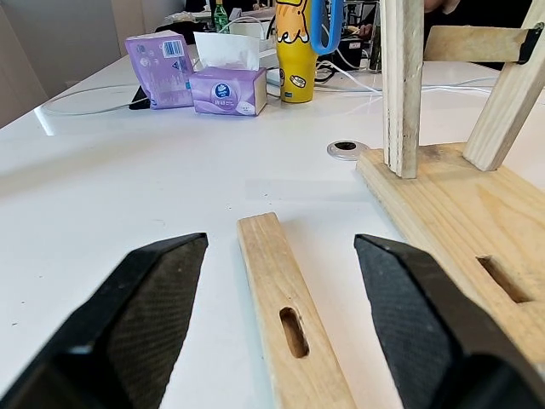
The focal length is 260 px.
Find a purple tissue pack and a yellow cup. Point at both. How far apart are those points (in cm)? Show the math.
Purple tissue pack: pixel (159, 55), depth ≈ 44.5 cm
Yellow cup: pixel (298, 57), depth ≈ 46.8 cm
Difference in the image plane ≈ 24.1 cm
Depth difference = 46.8 - 44.5 = 2.3 cm
Straight-line distance = √(difference in the image plane² + depth difference²) = √(24.1² + 2.3²) = 24.2 cm
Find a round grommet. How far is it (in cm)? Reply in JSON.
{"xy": [341, 149], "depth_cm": 34.3}
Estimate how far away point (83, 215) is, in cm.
25.0
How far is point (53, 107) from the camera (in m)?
0.524
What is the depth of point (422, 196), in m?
0.227
